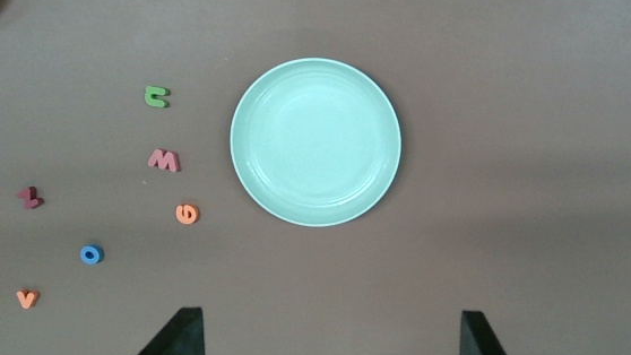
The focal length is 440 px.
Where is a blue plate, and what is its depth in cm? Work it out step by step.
Pixel: (314, 128)
Edges: (231, 142), (400, 142)
Size in the image = 400 − 231 = 169 px
Actual size ≈ 19.7 cm
Depth = focal length × actual size / size in the image = 440 × 19.7 / 169 = 51.3 cm
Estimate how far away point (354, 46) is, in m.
0.51
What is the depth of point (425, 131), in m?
0.53
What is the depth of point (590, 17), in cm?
49.5
